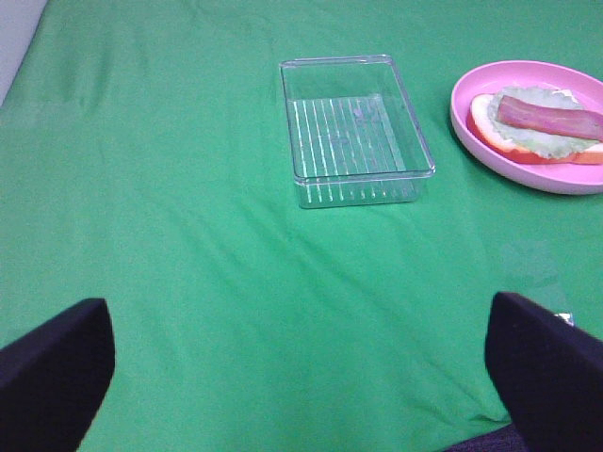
The distance from the camera to the plate seen at (556, 178) comes out to 17.8 in.
Relative to my fingers, the plate seen at (556, 178) is on my right.
